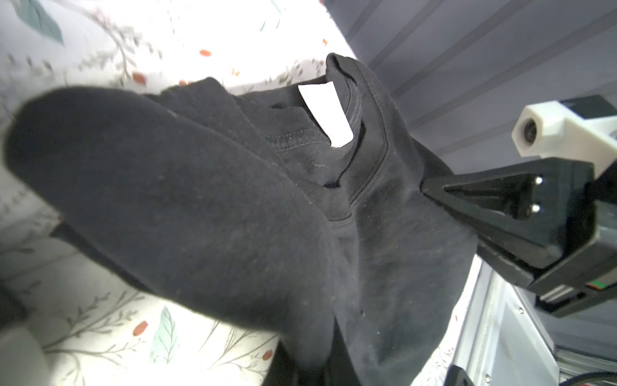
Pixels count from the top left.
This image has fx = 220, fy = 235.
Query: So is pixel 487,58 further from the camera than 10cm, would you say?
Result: Yes
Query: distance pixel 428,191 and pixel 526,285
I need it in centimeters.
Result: 7.8
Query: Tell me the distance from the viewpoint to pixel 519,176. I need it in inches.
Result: 5.6
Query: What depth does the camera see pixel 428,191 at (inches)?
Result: 6.6
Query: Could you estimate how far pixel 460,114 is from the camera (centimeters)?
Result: 30.4
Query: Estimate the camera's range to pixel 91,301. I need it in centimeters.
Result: 12.6
